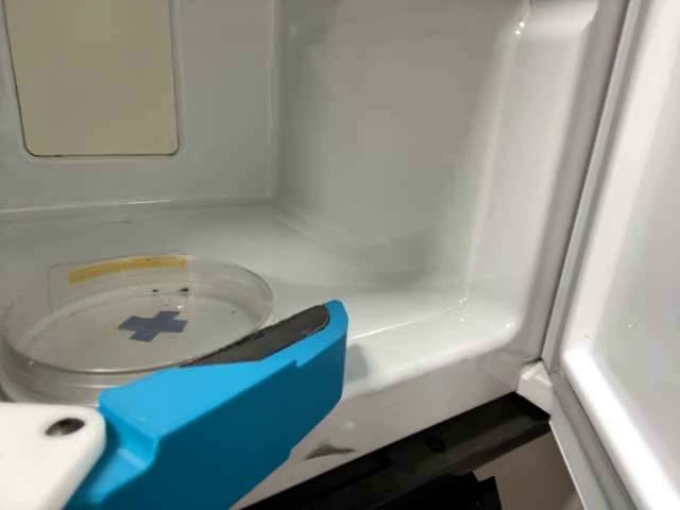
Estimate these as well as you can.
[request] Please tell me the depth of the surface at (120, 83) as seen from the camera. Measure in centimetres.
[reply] 33.2 cm
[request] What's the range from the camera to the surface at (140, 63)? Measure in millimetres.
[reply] 332 mm
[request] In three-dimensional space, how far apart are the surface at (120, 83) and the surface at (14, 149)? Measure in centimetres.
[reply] 8.2 cm
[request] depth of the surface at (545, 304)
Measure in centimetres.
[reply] 21.1 cm
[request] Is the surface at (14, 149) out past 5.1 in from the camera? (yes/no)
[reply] yes
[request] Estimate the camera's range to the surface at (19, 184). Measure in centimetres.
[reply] 33.0 cm
